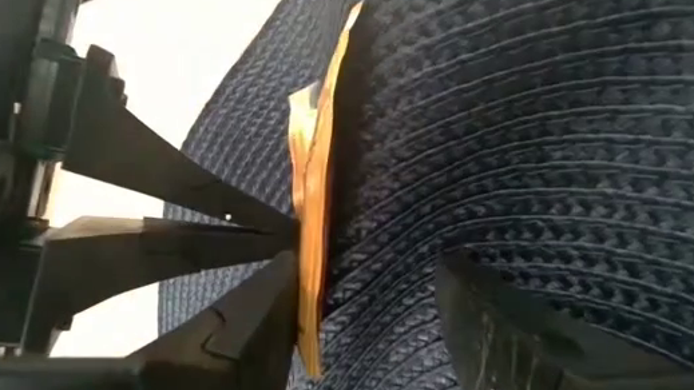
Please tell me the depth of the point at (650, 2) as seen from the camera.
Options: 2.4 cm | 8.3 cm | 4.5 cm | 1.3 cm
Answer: 8.3 cm
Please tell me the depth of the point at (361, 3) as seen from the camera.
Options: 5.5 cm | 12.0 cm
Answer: 12.0 cm
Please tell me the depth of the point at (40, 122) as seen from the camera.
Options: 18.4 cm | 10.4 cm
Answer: 10.4 cm
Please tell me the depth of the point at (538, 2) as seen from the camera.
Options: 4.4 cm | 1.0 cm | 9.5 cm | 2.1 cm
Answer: 9.5 cm
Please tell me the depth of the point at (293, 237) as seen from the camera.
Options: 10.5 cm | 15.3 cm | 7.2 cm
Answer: 15.3 cm
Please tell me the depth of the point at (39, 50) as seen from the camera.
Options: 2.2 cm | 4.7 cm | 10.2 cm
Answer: 10.2 cm
